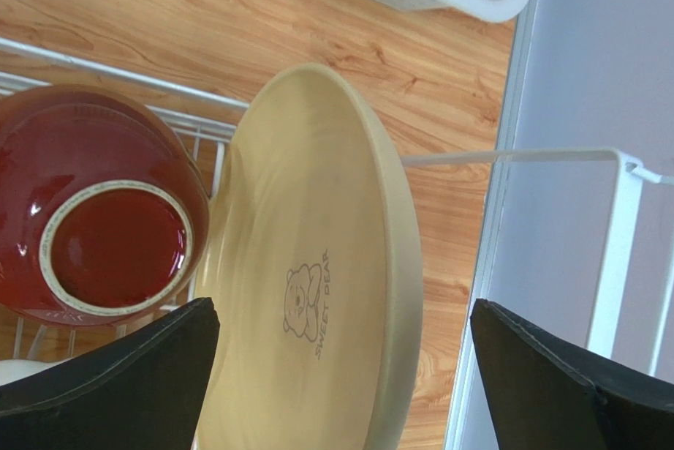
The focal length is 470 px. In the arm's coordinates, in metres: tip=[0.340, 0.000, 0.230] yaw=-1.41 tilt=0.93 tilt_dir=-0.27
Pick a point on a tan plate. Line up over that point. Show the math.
Tan plate: pixel (313, 309)
Spot straight below the gripper: (345, 307)
Error right in the picture ≈ 0.013 m (measured in the arm's xy plane; from this camera angle, the point appears left of the landing spot)
Error up in the picture ≈ -0.010 m
Picture right, in the arm's axes = (cos(yaw), sin(yaw)) = (cos(-1.41), sin(-1.41)) = (0.160, -0.987)
Picture up, in the arm's axes = (-sin(yaw), cos(yaw)) = (0.987, 0.160)
Move = error right * picture right + error up * picture up = 0.013 * (0.160, -0.987) + (-0.010) * (0.987, 0.160) = (-0.008, -0.014) m
Target = tip + move = (0.340, 0.000) + (-0.008, -0.014) = (0.332, -0.014) m
Distance to move = sqrt((-0.008)^2 + (-0.014)^2) = 0.016 m
Already lined up (within 0.02 m)? 0.016 < 0.02, so yes
